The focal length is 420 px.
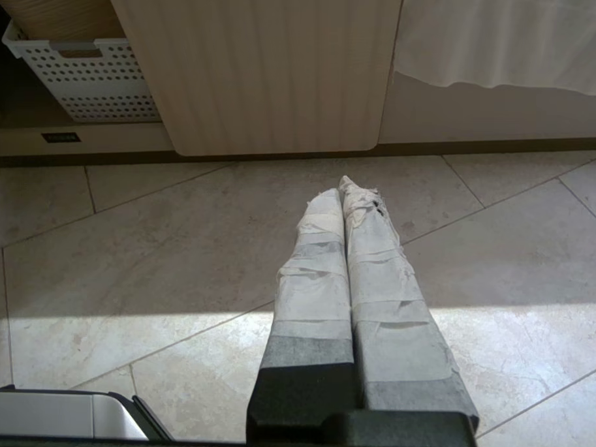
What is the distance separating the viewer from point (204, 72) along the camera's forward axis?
0.712 metres

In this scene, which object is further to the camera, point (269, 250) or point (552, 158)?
point (552, 158)

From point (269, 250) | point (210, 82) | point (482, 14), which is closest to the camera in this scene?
point (482, 14)

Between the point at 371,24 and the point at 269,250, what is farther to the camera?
the point at 269,250

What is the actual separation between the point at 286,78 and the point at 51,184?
1.911ft

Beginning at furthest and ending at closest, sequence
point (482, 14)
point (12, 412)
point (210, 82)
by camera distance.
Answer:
point (210, 82) → point (482, 14) → point (12, 412)

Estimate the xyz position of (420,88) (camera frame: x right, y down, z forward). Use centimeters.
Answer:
(22.2, -24.4, 75.6)

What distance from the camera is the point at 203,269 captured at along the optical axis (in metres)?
0.808

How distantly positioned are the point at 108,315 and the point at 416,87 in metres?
0.692

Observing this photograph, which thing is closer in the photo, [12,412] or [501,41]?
[12,412]

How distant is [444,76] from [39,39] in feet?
2.363

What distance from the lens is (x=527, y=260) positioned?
2.565 feet

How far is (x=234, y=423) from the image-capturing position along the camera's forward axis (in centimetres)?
65.9

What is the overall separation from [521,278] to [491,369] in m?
0.184

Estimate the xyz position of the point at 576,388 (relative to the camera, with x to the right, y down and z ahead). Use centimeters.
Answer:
(44.6, 26.5, 65.9)

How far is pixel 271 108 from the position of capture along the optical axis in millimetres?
782

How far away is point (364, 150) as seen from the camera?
2.886 ft

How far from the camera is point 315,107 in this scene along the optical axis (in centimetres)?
77.9

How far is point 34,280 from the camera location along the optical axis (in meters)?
0.812

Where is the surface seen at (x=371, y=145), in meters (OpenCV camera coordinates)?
(0.152, -0.159, 0.866)

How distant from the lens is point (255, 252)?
81.9cm

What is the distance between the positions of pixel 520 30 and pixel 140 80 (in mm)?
674

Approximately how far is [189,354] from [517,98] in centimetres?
75.4
